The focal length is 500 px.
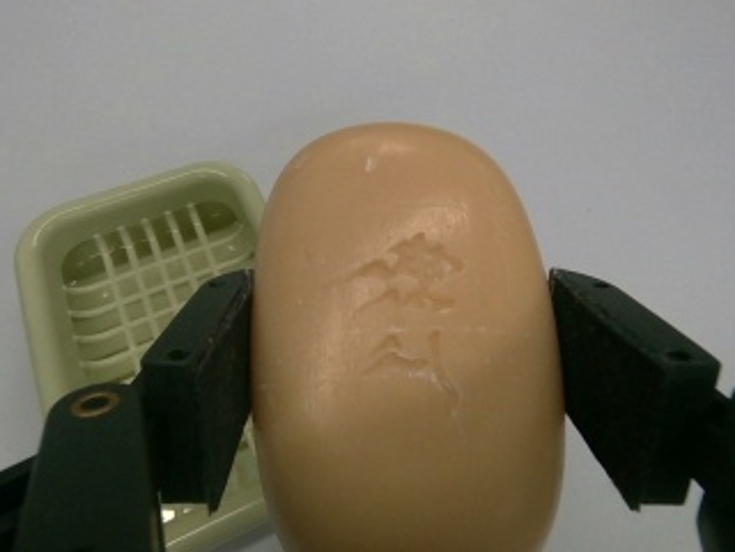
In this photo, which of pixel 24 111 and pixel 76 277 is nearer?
pixel 76 277

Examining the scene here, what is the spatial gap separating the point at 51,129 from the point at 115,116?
2.9cm

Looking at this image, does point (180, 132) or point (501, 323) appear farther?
point (180, 132)

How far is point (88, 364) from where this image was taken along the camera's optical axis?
160 millimetres

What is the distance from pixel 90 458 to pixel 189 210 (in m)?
0.144

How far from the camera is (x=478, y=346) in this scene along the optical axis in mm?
80

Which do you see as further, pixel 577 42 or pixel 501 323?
pixel 577 42

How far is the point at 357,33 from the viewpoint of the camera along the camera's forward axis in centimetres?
26.9

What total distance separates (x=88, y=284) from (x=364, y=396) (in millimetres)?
141

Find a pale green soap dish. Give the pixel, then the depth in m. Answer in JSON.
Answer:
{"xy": [138, 258], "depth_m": 0.182}

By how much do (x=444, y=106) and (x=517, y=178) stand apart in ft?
0.172

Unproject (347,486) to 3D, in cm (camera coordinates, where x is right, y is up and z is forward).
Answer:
(-0.3, -3.1, 7.4)

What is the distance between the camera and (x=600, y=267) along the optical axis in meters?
0.218

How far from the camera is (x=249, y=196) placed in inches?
7.08

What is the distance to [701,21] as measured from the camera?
0.299 m

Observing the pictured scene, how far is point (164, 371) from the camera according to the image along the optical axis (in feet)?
0.216

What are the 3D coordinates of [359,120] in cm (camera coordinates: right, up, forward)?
(-0.4, 7.5, 24.2)

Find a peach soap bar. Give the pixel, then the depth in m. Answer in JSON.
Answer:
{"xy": [403, 355], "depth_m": 0.079}

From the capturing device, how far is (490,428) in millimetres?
77
